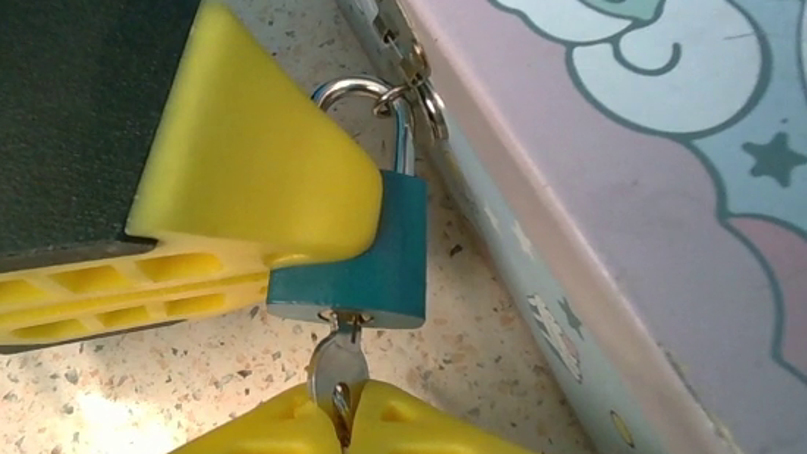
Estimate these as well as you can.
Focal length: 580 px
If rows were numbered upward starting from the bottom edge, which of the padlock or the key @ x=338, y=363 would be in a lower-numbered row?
the key
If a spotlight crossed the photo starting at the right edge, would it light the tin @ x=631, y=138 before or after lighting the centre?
before
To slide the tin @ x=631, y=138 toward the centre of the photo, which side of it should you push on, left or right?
right
